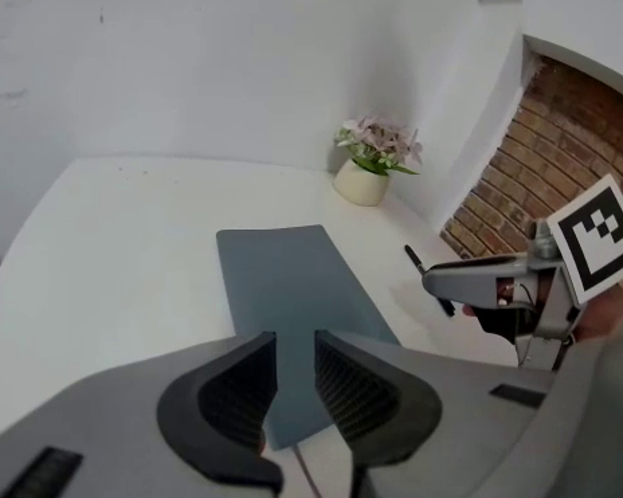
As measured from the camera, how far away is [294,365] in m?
0.162

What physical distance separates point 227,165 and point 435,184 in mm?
615

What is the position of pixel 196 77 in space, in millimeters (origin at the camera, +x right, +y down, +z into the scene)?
(-204, -308, 254)

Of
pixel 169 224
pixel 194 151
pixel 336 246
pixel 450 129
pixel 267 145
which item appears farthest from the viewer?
pixel 450 129

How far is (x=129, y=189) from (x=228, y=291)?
0.242 metres

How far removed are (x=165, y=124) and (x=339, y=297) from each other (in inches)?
16.89

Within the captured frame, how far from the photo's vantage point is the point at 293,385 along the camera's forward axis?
15.3cm

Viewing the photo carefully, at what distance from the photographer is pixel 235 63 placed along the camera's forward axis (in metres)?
0.266

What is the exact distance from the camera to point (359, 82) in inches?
15.21

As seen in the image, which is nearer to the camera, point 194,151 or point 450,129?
point 194,151

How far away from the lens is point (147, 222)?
0.686ft

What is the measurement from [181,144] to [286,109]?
0.235m

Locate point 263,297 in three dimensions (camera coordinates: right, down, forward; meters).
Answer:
(-0.046, 0.048, 0.193)

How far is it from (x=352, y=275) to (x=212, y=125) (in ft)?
1.257

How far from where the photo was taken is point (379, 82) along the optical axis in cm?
40.2

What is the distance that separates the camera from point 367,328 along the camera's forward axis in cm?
21.7

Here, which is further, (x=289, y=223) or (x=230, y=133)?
(x=230, y=133)

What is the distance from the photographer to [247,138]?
38.6cm

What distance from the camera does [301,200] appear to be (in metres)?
0.377

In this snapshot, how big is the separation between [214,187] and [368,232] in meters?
0.291

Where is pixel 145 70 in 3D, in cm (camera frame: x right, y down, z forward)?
(-28.4, -30.4, 20.2)

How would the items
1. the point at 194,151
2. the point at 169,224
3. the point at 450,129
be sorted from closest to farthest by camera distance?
the point at 169,224 → the point at 194,151 → the point at 450,129

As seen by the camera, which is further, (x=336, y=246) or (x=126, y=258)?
(x=336, y=246)
